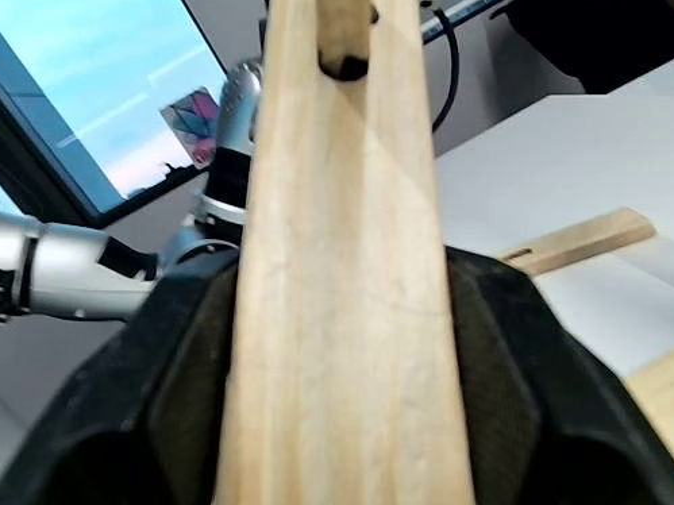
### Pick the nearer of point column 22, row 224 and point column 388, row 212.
Point column 388, row 212

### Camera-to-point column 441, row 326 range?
About 72 mm

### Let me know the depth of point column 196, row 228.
About 322 mm

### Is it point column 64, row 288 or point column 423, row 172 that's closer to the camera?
Point column 423, row 172

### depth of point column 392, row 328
About 72 mm

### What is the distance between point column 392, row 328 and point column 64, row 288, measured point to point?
About 347 mm

